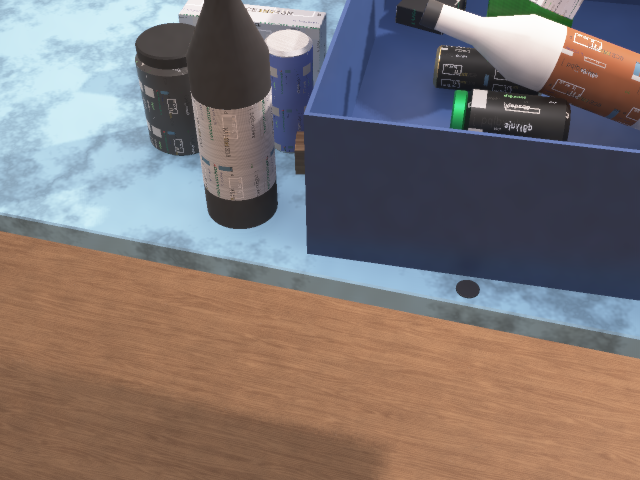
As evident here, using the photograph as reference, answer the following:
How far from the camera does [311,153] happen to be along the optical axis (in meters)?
0.708

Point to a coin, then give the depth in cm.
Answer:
[467, 289], 76.0 cm

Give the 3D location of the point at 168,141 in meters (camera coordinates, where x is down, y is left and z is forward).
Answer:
(-0.112, 0.172, 0.895)

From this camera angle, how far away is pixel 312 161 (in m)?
0.714

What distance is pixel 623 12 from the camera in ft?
3.757

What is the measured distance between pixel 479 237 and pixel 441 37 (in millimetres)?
457

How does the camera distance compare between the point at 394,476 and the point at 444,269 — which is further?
the point at 394,476

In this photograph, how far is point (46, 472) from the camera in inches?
65.82

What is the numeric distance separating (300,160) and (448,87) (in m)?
0.238

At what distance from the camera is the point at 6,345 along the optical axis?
1.917 m

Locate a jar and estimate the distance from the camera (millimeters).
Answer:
(167, 87), 843 millimeters

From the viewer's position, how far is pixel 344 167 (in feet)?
2.335

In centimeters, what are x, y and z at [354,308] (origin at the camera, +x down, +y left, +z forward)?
(17.3, -8.7, 199.5)

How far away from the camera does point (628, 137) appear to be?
930mm

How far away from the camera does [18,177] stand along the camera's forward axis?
88.8cm

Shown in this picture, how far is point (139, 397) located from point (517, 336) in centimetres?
91.2

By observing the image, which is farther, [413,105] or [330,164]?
[413,105]

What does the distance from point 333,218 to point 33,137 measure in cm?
41.3

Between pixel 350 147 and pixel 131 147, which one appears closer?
pixel 350 147
